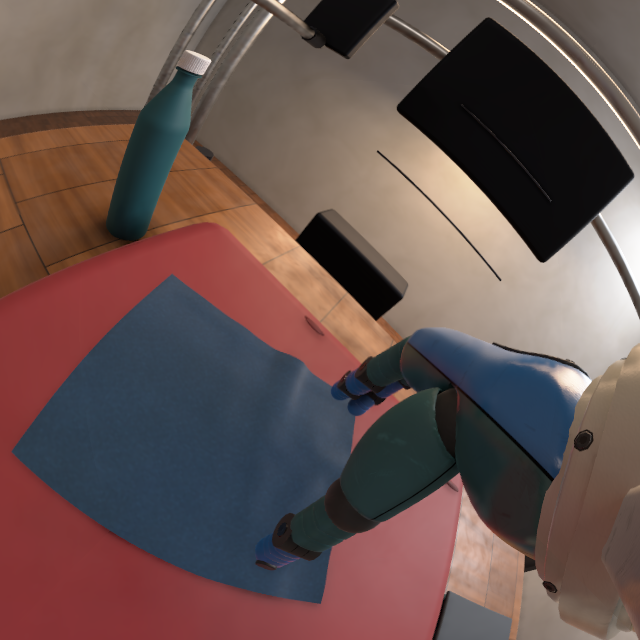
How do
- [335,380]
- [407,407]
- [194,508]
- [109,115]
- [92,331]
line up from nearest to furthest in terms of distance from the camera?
[407,407], [194,508], [92,331], [335,380], [109,115]

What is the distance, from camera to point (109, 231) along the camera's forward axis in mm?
289

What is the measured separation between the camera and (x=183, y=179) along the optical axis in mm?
445

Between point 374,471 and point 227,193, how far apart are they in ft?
1.747

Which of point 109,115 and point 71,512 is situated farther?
point 109,115

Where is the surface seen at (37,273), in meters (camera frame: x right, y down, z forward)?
(-0.277, -0.046, 0.208)

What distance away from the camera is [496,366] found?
6.9cm

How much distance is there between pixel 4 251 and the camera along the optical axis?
0.613ft

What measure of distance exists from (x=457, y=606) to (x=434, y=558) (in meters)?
0.091

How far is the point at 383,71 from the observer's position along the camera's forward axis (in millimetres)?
1520

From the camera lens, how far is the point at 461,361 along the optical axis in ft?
0.277

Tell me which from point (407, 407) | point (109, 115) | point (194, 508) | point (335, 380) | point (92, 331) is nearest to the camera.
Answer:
point (407, 407)

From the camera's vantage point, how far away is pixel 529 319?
1.836 metres

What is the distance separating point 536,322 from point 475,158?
159.7 centimetres

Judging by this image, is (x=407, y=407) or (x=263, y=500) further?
(x=263, y=500)

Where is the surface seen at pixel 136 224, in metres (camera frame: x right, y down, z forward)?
(-0.207, -0.108, 0.292)

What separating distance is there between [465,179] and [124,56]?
2.718 meters

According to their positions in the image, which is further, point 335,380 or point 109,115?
point 109,115

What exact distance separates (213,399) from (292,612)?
15.0cm

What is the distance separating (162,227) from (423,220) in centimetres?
185.4

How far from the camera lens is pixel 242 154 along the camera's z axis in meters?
2.172

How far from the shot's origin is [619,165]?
53.8cm

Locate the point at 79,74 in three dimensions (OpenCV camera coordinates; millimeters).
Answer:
(-1765, -1802, 1219)
